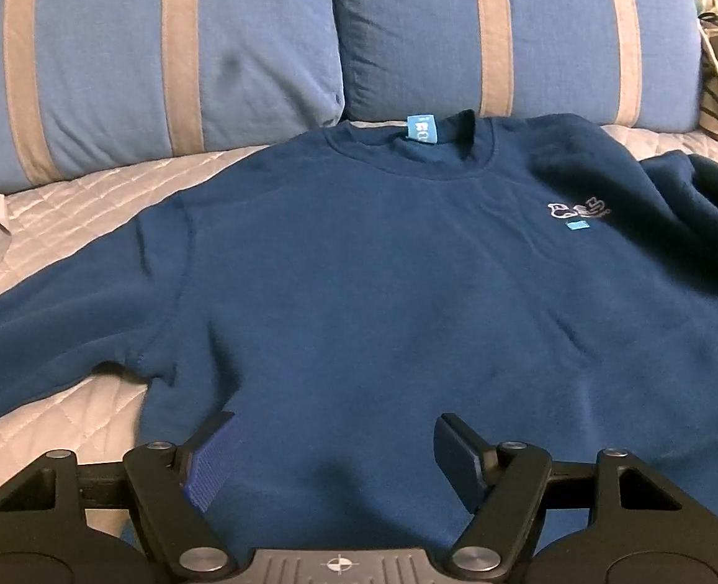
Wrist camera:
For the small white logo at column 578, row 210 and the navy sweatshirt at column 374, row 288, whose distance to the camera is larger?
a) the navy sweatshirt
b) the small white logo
b
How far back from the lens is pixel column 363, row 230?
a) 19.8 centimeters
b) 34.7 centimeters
b
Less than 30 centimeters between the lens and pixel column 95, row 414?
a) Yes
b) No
a
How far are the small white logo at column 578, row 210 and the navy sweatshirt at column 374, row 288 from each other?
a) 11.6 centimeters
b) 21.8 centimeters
b
